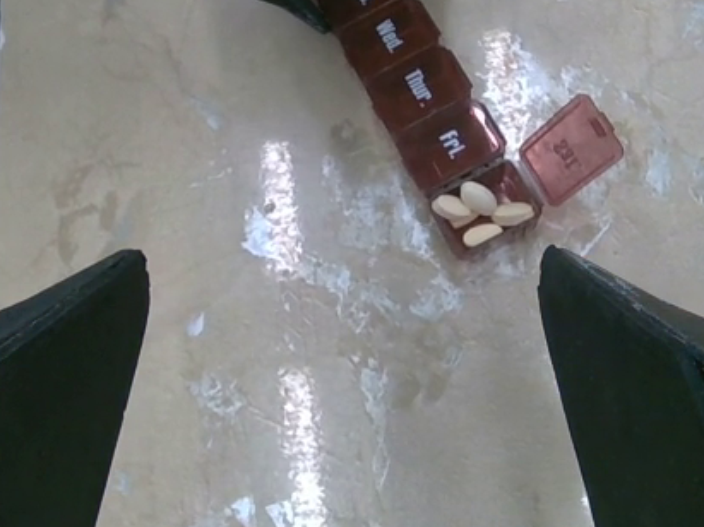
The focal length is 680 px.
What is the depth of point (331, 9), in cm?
30.3
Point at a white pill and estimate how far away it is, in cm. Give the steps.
Position in the image: (477, 197)
Endpoints: (461, 185), (494, 210)
Size in pixels = sqrt((494 - 461)**2 + (210 - 185)**2) = 41 px
Actual size ~ 1.6 cm
Depth = focal length * actual size / size in pixels = 680 * 1.6 / 41 = 26.5 cm
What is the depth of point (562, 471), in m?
0.246
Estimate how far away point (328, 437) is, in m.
0.267
